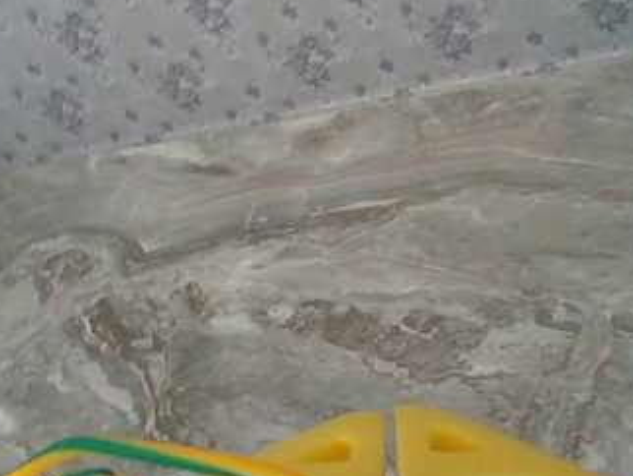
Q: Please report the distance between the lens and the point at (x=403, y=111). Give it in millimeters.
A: 571 millimeters
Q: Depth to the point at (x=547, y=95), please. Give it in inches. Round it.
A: 21 inches
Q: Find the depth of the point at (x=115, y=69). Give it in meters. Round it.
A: 0.64 meters
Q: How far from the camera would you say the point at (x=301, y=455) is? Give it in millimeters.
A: 83 millimeters
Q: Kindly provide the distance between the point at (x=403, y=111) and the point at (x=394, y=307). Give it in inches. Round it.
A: 7 inches
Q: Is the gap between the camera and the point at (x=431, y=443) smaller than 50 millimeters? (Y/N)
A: N
